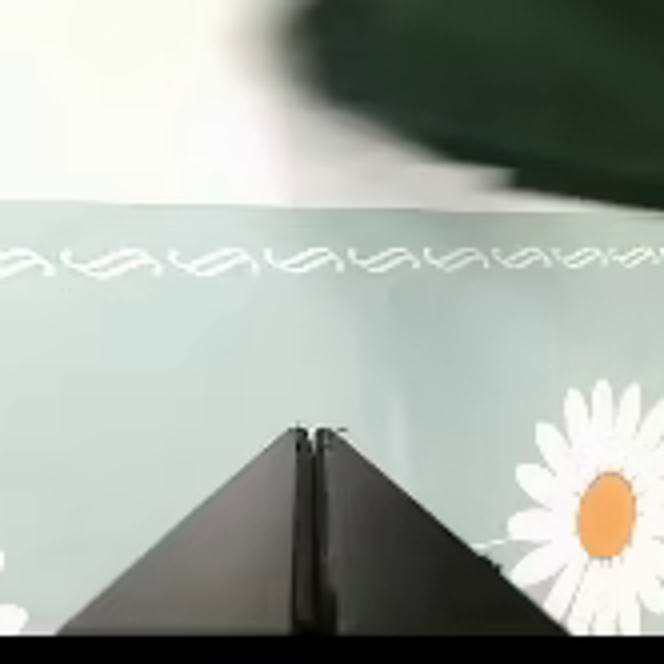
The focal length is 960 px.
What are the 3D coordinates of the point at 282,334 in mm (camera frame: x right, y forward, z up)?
(-17, 323, -1)

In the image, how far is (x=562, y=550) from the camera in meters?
0.40

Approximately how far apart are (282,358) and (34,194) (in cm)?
9.7

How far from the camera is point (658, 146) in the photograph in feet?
1.40

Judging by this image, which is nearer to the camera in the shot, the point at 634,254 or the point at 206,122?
the point at 206,122

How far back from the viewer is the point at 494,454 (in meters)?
0.38

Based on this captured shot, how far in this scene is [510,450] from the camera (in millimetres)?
383

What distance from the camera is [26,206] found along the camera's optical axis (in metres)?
0.28

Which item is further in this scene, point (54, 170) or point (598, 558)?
point (598, 558)

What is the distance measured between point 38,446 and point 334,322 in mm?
109

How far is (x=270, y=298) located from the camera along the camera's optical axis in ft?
1.05

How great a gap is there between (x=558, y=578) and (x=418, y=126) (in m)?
0.19

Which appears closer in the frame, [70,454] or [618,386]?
[70,454]

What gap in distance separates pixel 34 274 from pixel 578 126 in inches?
9.22

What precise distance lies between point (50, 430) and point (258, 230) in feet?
0.30

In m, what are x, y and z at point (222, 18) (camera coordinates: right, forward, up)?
(-0.035, 0.307, 0.101)

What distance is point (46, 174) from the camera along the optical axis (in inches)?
10.93

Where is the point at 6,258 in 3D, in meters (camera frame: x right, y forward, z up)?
(-0.093, 0.272, 0.021)

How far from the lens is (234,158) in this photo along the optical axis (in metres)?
0.31

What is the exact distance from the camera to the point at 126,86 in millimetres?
290

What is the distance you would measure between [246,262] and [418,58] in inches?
4.12
